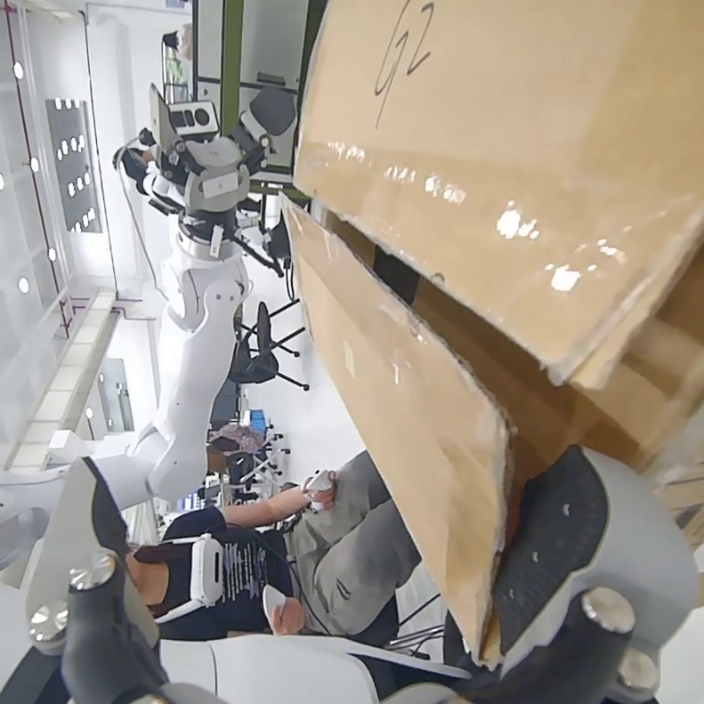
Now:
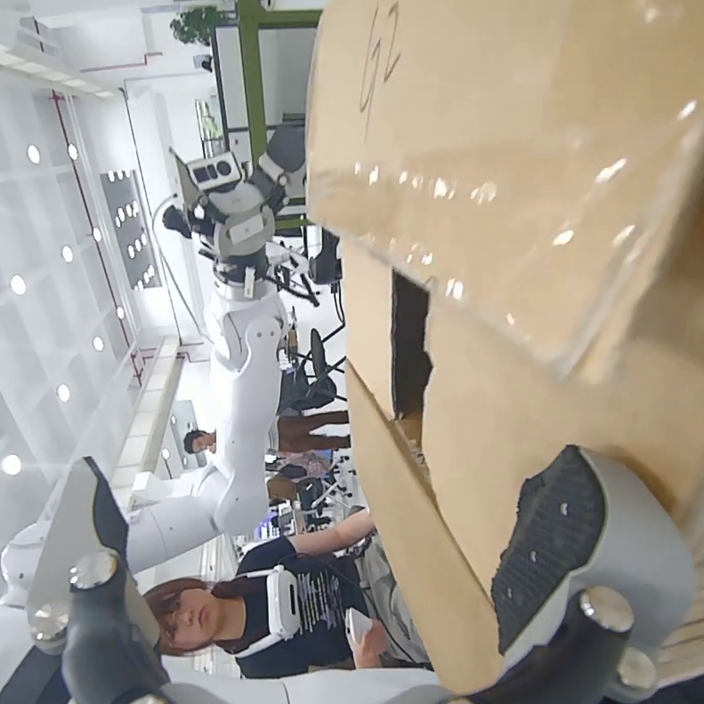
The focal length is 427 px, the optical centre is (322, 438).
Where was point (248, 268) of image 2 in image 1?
[217, 226]
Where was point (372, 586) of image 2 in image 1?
[298, 560]
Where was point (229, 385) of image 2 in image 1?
[180, 345]
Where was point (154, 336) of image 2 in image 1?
[88, 286]
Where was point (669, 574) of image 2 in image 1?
moved
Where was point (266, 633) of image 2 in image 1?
[187, 599]
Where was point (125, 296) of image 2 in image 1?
[60, 238]
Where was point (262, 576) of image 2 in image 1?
[188, 543]
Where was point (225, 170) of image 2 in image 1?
[203, 119]
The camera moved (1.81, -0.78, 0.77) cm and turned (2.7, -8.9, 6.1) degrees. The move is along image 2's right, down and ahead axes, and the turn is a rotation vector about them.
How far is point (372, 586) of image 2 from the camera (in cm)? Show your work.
Match in image 1: (298, 560)
Lens distortion: small
Corrected for the turn = (298, 560) rotated by (-2.7, 8.9, -6.1) degrees = (379, 581)
Shift in x = 379 − 372 = 7 px, too small to triangulate
Depth by eye ≈ 108.2 cm
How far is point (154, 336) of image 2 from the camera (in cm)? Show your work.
Match in image 1: (88, 286)
Lens distortion: small
Corrected for the turn = (88, 286) rotated by (-2.7, 8.9, -6.1) degrees = (158, 338)
Shift in x = 158 − 154 = 4 px, too small to triangulate
Depth by eye ≈ 720.8 cm
